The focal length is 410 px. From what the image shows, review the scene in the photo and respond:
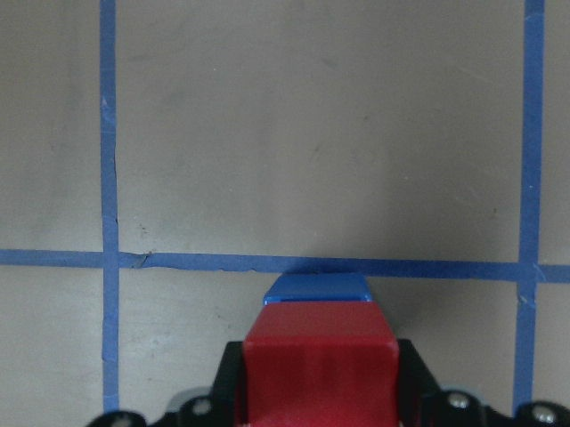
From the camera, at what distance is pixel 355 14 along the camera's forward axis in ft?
0.75

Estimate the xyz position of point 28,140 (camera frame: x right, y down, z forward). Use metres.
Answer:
(-0.160, -0.045, 0.255)

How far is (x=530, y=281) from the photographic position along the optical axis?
0.22m

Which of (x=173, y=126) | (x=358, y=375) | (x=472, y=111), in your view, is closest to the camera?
(x=358, y=375)

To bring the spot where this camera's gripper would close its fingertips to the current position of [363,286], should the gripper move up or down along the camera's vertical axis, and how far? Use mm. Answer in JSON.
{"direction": "up", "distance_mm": 22}

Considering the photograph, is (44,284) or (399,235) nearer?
(399,235)

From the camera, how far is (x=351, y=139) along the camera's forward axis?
0.23m

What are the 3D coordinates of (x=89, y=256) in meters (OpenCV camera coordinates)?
(-0.121, 0.026, 0.253)

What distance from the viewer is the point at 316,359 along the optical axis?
135 millimetres

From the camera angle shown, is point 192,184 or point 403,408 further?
point 192,184

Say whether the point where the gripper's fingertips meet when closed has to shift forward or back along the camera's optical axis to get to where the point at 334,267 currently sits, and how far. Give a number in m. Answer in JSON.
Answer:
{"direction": "forward", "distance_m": 0.075}

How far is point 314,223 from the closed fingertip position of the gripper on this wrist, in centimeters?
9.1

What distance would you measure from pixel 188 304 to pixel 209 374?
44 mm

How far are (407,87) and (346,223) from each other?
0.08 m

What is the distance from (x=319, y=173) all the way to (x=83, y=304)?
0.17 meters

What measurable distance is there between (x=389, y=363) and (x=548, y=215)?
146mm

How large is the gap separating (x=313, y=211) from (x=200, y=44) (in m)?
0.12

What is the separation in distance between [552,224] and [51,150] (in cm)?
29.1

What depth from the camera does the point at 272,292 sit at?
19.7cm

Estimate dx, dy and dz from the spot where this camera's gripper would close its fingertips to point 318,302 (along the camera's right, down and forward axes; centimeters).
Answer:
(0.2, -1.9, 1.9)

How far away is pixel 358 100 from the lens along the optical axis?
0.754 feet

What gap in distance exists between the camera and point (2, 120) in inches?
10.08

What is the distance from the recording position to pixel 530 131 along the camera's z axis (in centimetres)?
21.9

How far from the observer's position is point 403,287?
0.23 metres

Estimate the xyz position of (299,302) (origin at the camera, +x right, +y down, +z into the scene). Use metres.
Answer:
(0.006, 0.039, 0.179)

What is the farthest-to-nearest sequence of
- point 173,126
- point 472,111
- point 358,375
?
point 173,126 > point 472,111 > point 358,375
